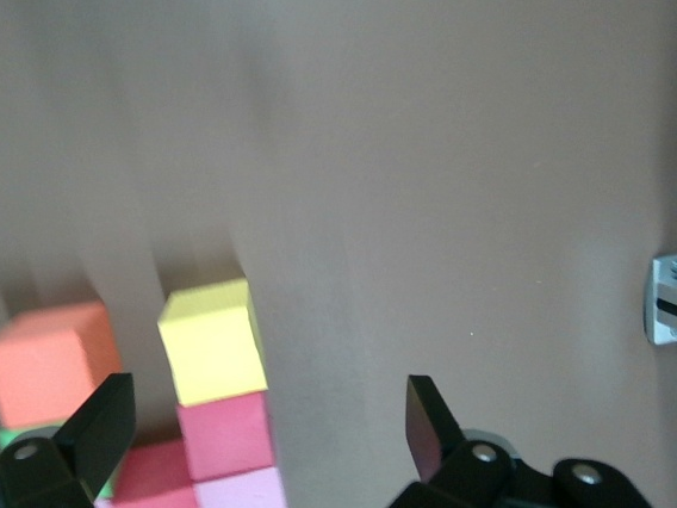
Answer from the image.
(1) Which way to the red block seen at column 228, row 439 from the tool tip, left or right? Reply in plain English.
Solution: Should be left.
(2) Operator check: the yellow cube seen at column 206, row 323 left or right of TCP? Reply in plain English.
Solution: Left, as far as I can tell.
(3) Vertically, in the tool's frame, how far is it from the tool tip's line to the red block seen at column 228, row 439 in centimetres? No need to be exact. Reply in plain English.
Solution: Estimate: 9cm down.
